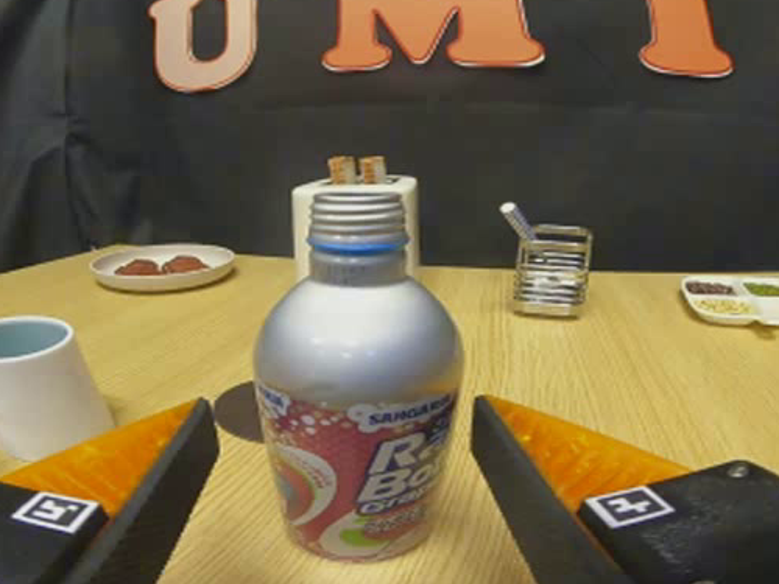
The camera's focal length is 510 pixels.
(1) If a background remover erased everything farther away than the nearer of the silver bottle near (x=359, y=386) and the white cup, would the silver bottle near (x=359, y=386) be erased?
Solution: no
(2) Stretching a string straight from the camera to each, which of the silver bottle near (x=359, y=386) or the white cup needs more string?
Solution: the white cup
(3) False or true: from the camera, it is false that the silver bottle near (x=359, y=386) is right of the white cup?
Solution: false
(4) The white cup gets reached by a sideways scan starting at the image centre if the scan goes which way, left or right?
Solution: left
